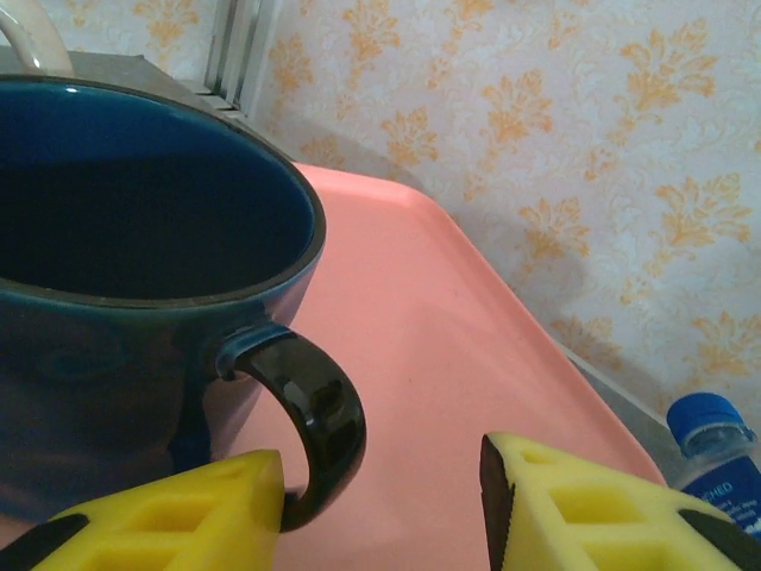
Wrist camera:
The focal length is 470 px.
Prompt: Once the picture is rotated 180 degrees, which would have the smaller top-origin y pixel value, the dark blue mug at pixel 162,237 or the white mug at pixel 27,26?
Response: The dark blue mug.

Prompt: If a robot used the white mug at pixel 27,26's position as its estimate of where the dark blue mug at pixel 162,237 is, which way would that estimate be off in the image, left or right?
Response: Left.

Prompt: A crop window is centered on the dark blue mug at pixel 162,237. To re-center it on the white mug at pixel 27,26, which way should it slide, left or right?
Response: Left.

